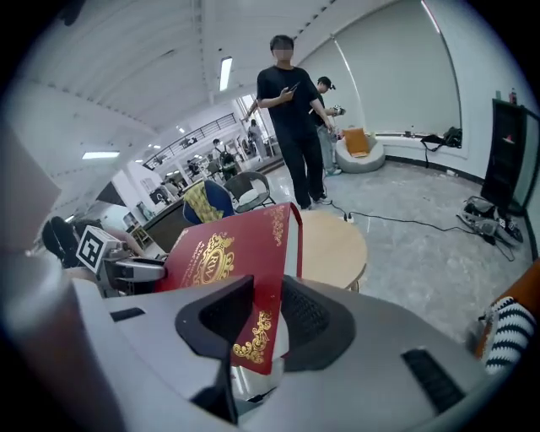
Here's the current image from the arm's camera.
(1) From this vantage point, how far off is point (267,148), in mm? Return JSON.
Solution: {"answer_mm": 4391}
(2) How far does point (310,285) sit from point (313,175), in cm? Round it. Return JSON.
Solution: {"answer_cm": 145}
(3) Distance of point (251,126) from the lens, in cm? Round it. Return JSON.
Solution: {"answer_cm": 382}
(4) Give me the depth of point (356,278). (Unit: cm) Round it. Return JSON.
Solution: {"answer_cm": 34}
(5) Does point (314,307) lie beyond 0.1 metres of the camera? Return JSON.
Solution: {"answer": false}
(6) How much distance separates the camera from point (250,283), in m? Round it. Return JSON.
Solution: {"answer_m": 0.10}
